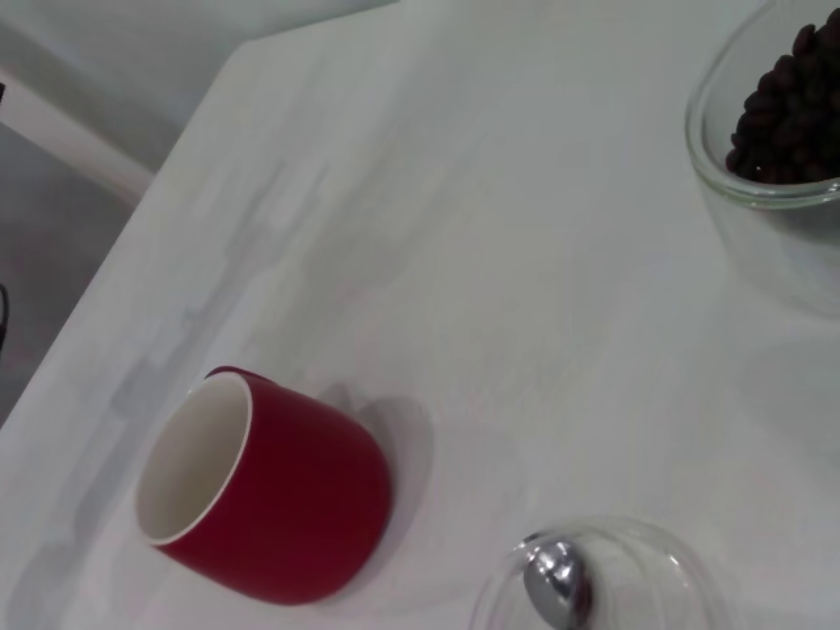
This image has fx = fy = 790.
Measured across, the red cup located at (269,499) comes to 11 centimeters.
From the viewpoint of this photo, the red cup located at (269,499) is 31 centimeters away.
